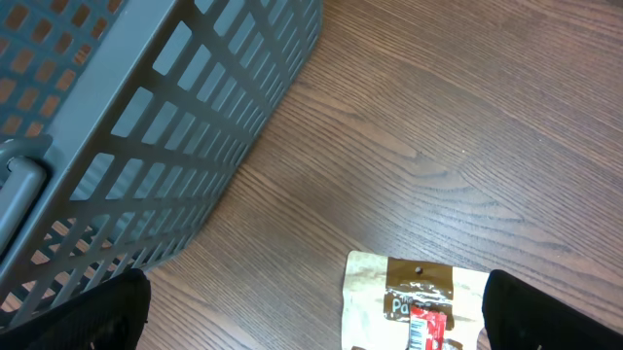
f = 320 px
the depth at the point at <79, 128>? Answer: I'd estimate 12.2 centimetres.
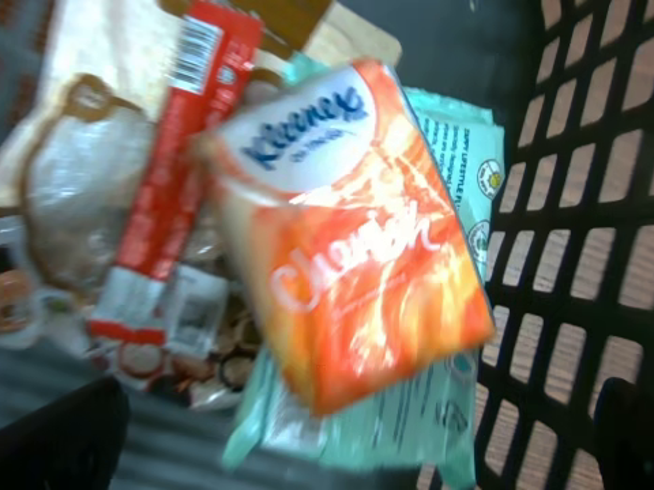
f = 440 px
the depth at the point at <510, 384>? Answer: I'd estimate 17.2 centimetres.
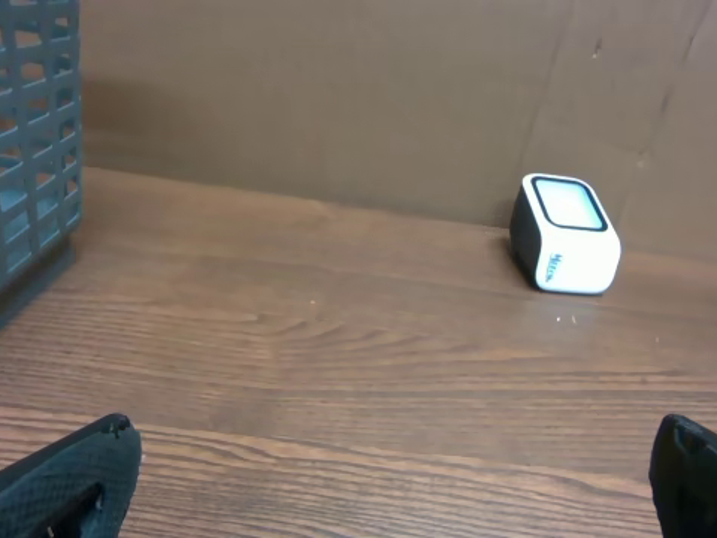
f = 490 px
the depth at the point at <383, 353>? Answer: I'd estimate 38.3 centimetres.
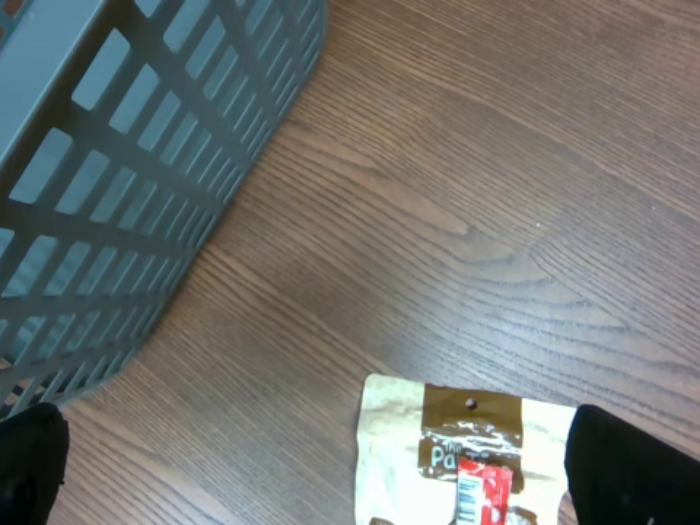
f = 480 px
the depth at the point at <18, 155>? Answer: I'd estimate 12.3 centimetres.
